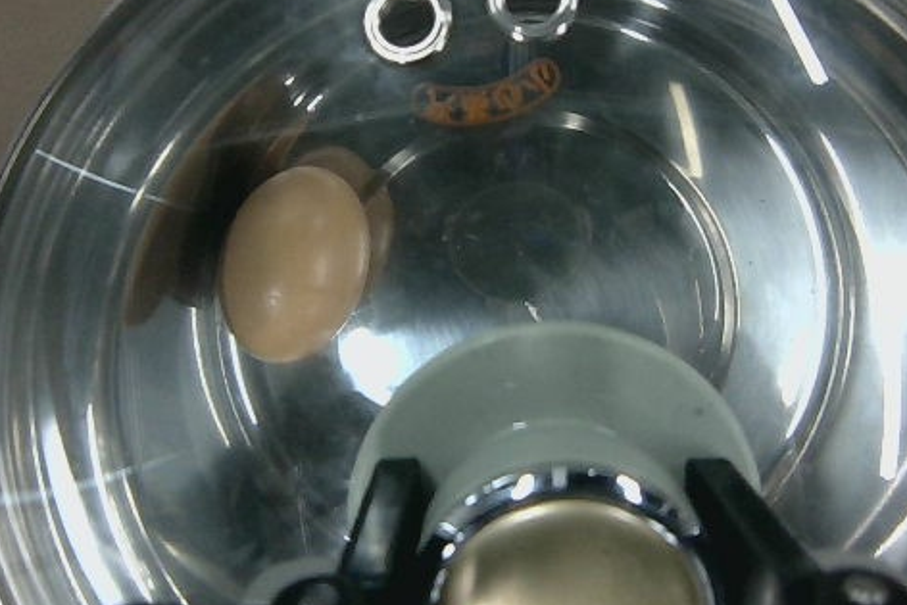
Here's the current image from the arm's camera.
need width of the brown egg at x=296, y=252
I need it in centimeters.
4.0 cm

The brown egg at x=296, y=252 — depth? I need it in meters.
0.245 m

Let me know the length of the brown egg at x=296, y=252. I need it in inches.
2.2 in

